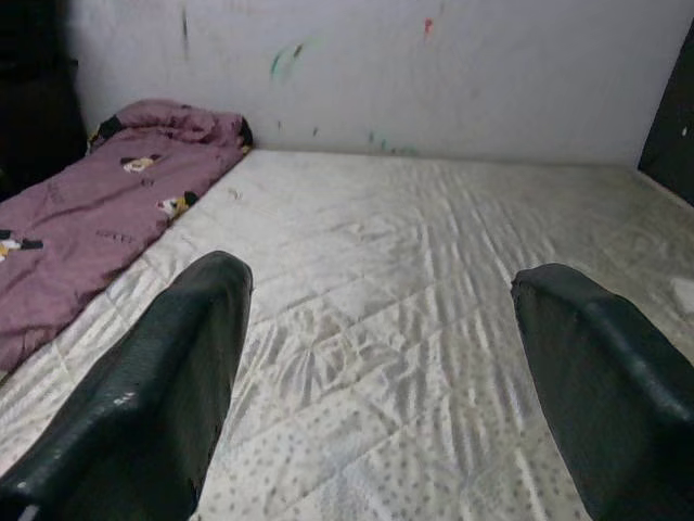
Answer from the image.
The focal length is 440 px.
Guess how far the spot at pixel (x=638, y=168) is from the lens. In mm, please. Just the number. 1357
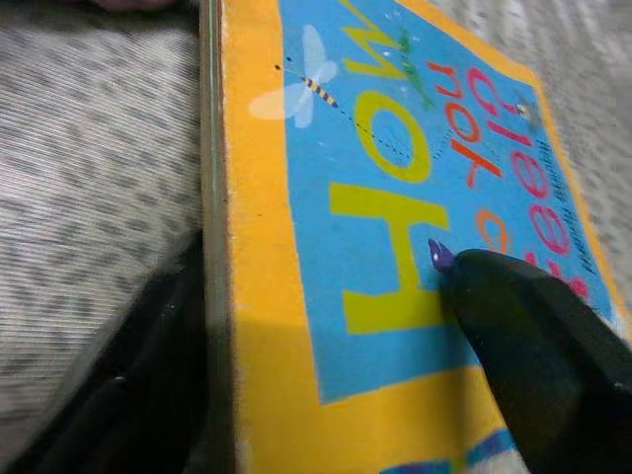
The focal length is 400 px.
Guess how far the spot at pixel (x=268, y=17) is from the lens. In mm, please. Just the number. 98
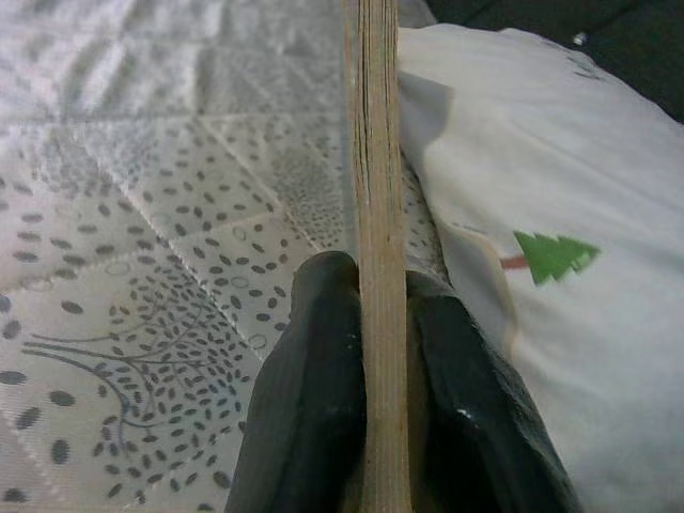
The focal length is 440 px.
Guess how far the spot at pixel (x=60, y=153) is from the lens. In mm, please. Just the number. 246
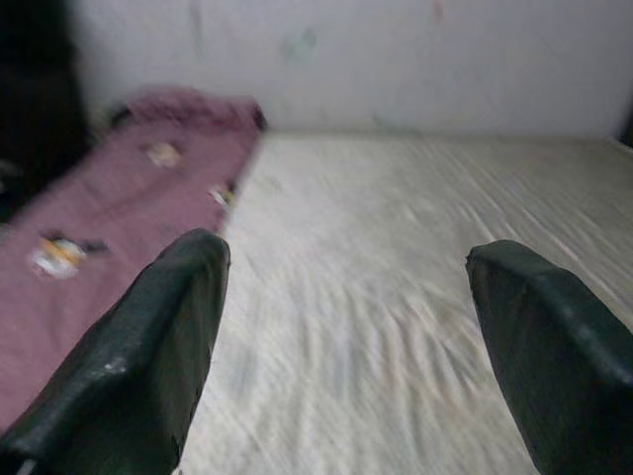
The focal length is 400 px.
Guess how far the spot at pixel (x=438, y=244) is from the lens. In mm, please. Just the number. 826
